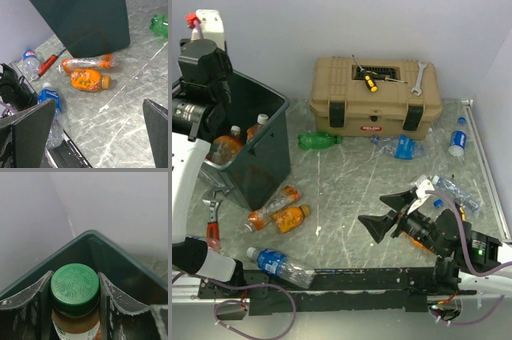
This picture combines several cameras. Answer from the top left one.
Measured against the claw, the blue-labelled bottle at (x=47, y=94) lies left.
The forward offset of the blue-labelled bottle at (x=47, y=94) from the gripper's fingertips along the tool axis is 18.1cm.
